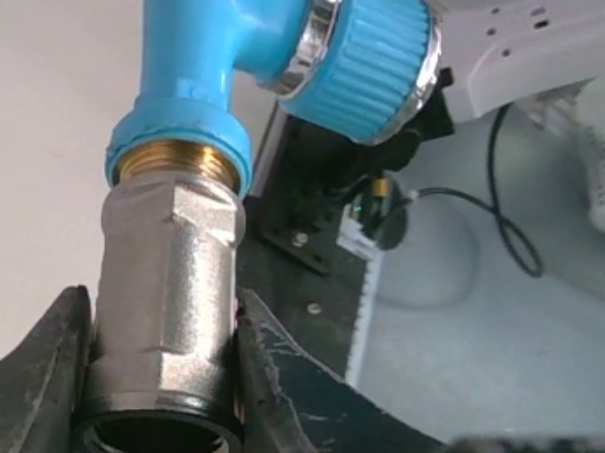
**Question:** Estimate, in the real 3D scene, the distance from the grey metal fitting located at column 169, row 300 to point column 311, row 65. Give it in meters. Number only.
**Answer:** 0.079

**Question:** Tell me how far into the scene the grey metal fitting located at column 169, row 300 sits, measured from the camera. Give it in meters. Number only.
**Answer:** 0.117

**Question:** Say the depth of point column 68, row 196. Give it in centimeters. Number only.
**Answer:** 48.6

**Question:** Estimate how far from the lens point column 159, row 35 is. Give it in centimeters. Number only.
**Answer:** 15.3

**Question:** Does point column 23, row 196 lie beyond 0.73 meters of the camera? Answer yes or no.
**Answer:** No

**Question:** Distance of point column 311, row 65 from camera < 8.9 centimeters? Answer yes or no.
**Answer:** No

